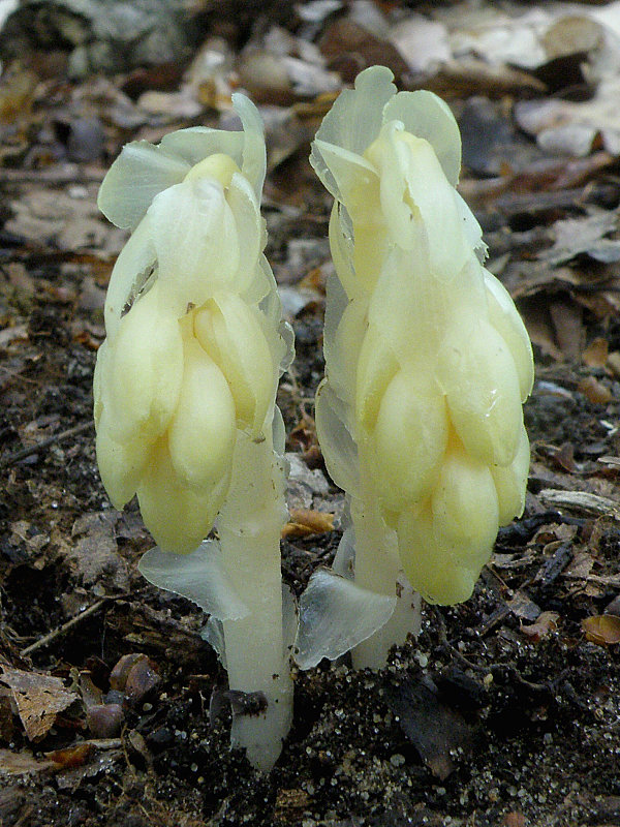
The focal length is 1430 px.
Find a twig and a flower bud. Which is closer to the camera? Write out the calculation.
Twig: pixel (64, 628), depth ≈ 26.8 cm
Flower bud: pixel (202, 423), depth ≈ 18.8 cm
Comparison: 18.8 < 26.8
Closer to the camera: flower bud
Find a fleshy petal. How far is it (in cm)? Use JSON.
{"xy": [408, 440], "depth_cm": 18.9}
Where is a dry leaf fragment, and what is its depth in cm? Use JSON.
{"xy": [308, 523], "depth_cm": 29.5}
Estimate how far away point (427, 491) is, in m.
0.19
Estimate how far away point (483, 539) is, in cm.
19.4
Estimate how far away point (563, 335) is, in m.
0.41
